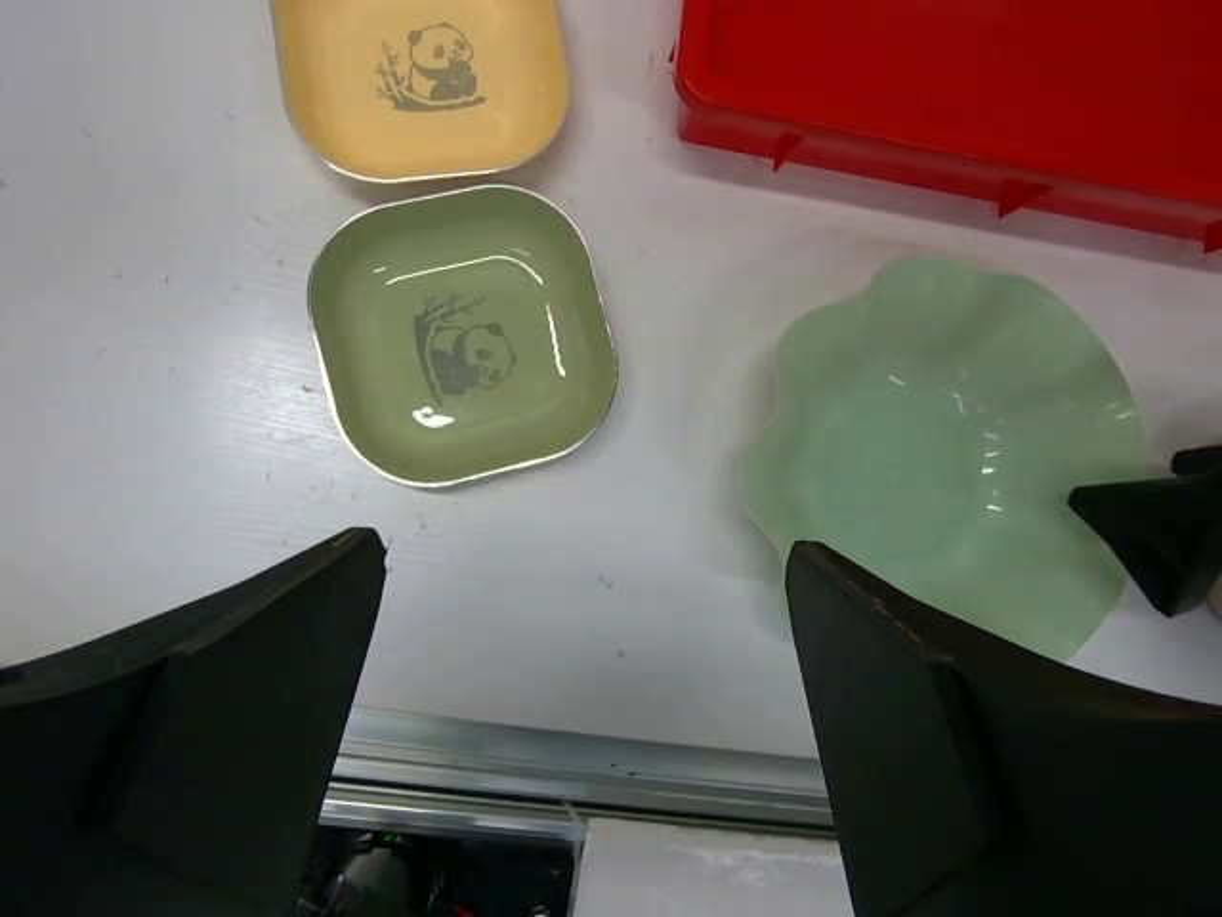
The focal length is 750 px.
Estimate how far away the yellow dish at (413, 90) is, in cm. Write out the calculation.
Real span ≈ 14.3 cm
Edge pixels: (283, 90), (568, 90)
Span in pixels = 568 - 283 = 285 px
Distance from the camera = focal length * real span / span in pixels = 750 * 14.3 / 285 = 37.6 cm
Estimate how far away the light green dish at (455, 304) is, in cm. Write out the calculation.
Real span ≈ 14.5 cm
Edge pixels: (324, 368), (600, 299)
Span in pixels = sqrt((600 - 324)^2 + (368 - 299)^2) = 284 px
Distance from the camera = focal length * real span / span in pixels = 750 * 14.5 / 284 = 38.3 cm
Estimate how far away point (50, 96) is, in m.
0.378
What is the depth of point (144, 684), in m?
0.076
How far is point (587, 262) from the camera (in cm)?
39.0
